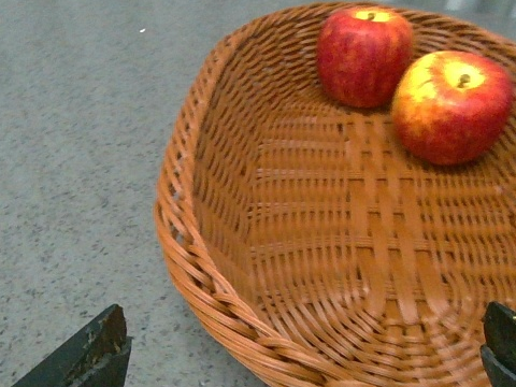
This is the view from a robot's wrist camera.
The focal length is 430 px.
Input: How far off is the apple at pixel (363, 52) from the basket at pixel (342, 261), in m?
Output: 0.151m
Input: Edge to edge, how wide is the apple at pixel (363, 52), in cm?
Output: 6.6cm
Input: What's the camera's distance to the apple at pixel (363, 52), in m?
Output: 0.290m
